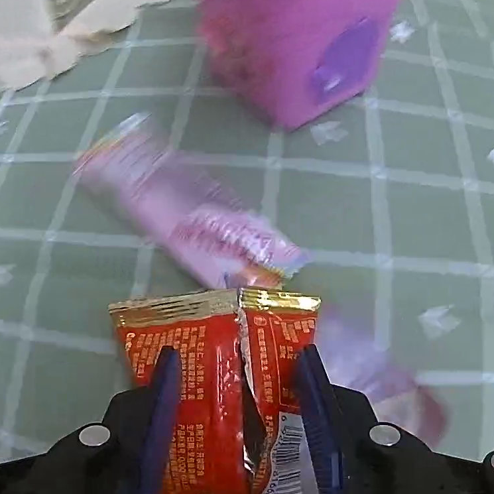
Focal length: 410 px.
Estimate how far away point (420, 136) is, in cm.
18.9
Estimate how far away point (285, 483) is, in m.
0.106
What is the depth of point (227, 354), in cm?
12.1
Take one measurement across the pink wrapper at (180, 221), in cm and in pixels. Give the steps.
Real size ≈ 3.8 cm
Edge pixels: (161, 244), (216, 182)
Size in pixels = √((216 − 161)² + (244 − 182)²) = 83 px
